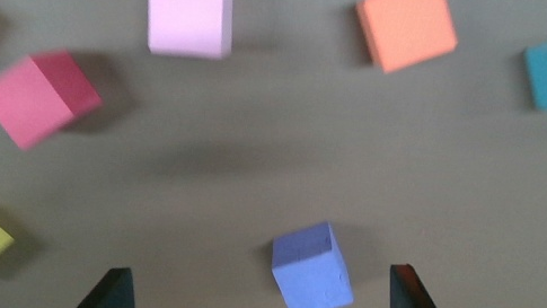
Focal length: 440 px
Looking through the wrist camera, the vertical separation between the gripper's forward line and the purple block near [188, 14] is 11.5 centimeters up.
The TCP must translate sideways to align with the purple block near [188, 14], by 6.8 centimeters left.
